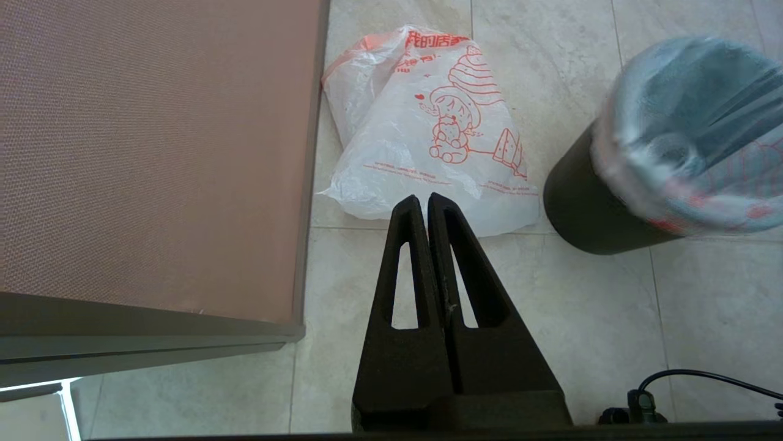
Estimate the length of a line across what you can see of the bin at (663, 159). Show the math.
Physical span ≈ 25.0 cm
Edges: (663, 43), (663, 241)
Span in pixels = 241 - 43 = 198 px
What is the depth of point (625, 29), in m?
0.880
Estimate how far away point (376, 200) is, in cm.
53.0
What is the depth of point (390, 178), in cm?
55.2
